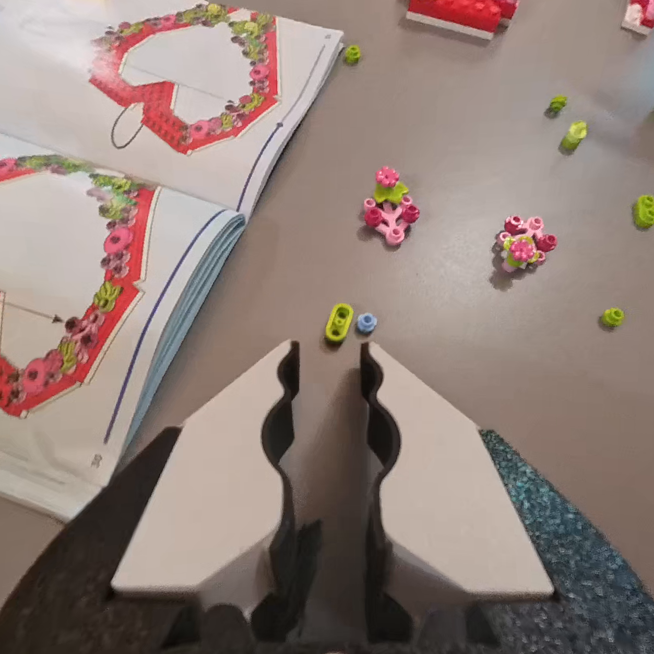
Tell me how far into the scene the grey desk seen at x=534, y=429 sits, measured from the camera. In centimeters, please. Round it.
15 centimeters

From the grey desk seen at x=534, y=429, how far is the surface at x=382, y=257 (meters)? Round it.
0.09 meters

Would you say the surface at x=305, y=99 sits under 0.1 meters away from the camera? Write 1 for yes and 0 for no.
0

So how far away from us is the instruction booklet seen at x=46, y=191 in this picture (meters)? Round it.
0.16 meters

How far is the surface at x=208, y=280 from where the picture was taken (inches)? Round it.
7 inches

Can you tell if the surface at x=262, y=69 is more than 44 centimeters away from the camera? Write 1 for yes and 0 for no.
0

